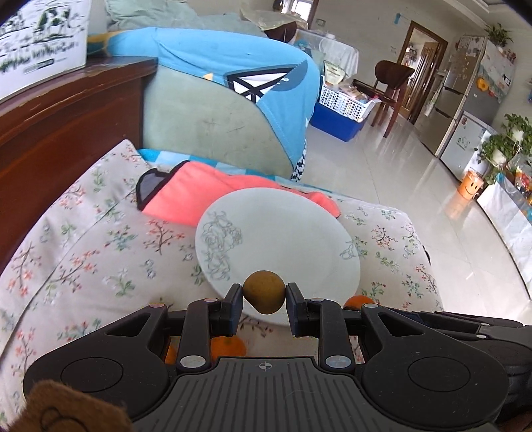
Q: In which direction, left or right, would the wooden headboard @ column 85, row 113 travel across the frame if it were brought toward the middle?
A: right
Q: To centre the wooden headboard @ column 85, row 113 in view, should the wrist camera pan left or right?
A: left
